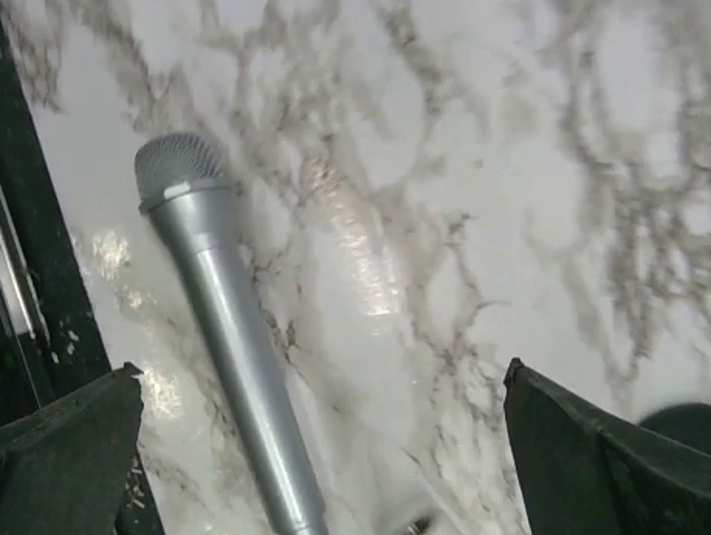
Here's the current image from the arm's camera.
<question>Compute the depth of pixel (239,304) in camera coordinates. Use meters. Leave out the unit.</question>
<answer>0.314</answer>
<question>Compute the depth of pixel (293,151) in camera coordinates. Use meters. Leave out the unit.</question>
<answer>0.359</answer>
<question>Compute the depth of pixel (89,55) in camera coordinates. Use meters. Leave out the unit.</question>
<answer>0.357</answer>
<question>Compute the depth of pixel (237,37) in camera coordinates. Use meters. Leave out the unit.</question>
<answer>0.365</answer>
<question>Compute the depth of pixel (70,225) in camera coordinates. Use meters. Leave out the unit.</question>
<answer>0.343</answer>
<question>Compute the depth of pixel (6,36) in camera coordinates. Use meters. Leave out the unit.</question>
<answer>0.357</answer>
